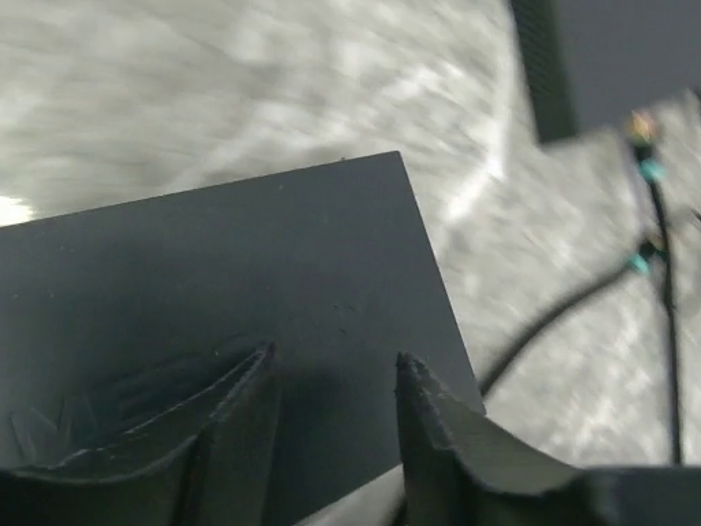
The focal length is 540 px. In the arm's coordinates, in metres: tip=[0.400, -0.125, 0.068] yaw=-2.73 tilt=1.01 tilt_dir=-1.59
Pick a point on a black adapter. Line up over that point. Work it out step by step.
Black adapter: pixel (616, 40)
Where the gripper would land: (326, 359)
Gap right in the picture ≈ 0.166 m
Gap up in the picture ≈ 0.143 m
Picture right, in the arm's axes = (cos(yaw), sin(yaw)) = (cos(-2.73), sin(-2.73)) = (-0.916, -0.400)
Picture up, in the arm's axes = (-sin(yaw), cos(yaw)) = (0.400, -0.916)
Move = gap right · picture right + gap up · picture up = 0.166 · (-0.916, -0.400) + 0.143 · (0.400, -0.916) = (-0.095, -0.197) m
Target = tip + move = (0.400, -0.125) + (-0.095, -0.197) = (0.305, -0.322) m
Length of the move = √((-0.095)² + (-0.197)²) = 0.219 m
Lined up already (within 0.02 m)? 0.219 ≥ 0.02, so no
